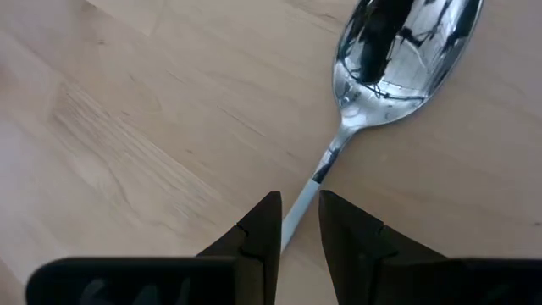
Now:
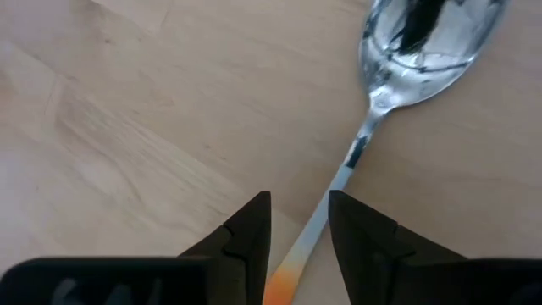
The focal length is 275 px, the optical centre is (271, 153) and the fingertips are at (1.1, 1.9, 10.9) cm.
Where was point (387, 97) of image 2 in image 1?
[356, 115]
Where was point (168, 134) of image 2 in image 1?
[155, 136]
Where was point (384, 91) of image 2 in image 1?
[353, 109]
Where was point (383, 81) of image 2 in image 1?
[350, 102]
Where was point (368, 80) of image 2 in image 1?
[339, 97]
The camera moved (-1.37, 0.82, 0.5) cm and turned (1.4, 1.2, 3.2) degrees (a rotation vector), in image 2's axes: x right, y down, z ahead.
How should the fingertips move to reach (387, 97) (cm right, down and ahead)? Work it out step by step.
Same point in image 1: (356, 115)
Lens distortion: small
Corrected for the turn = (356, 115) rotated by (-1.4, -1.2, -3.2) degrees = (347, 118)
Disparity in x = 347 - 387 = -40 px
Pixels from centre = 347 - 271 = 76 px
Depth = (focal length * move right - pixels from centre * move ahead) / disparity = (275 * (-1.37) - 76 * 0.5) / (-40) = (-376.75 - 38) / (-40) = -414.75 / (-40) = 10.4 cm
Right of the camera = (x - centre x) * depth / focal length = (387 - 271) * 10.4 / 275 = 4.4 cm
Down from the camera = (y - centre y) * depth / focal length = (97 - 153) * 10.4 / 275 = -2.1 cm
From the fingertips = (right, down, depth) - fingertips = (4.4, -2.1, 10.4) - (1.1, 1.9, 10.9) = (3.3, -4.0, -0.5) cm
Would the fingertips close on that exact spot? no
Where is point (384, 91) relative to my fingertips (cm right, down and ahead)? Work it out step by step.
Same point in image 1: (353, 109)
Lens distortion: small
Corrected for the turn = (353, 109) rotated by (-1.4, -1.2, -3.2) degrees = (344, 112)
Disparity in x = 344 - 384 = -40 px
Pixels from centre = 344 - 271 = 73 px
Depth = (focal length * move right - pixels from centre * move ahead) / disparity = (275 * (-1.37) - 73 * 0.5) / (-40) = (-376.75 - 36.5) / (-40) = -413.25 / (-40) = 10.3 cm
Right of the camera = (x - centre x) * depth / focal length = (384 - 271) * 10.3 / 275 = 4.2 cm
Down from the camera = (y - centre y) * depth / focal length = (91 - 153) * 10.3 / 275 = -2.3 cm
From the fingertips = (right, down, depth) - fingertips = (4.2, -2.3, 10.3) - (1.1, 1.9, 10.9) = (3.1, -4.2, -0.6) cm
Would the fingertips close on that exact spot? no
